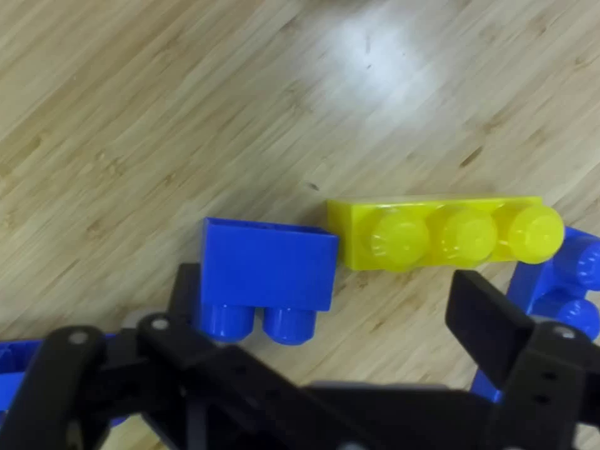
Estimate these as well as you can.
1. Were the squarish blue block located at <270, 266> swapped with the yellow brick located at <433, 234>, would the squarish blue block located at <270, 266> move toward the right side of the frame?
yes
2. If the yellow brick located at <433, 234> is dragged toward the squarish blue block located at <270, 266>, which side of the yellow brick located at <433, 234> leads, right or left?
left
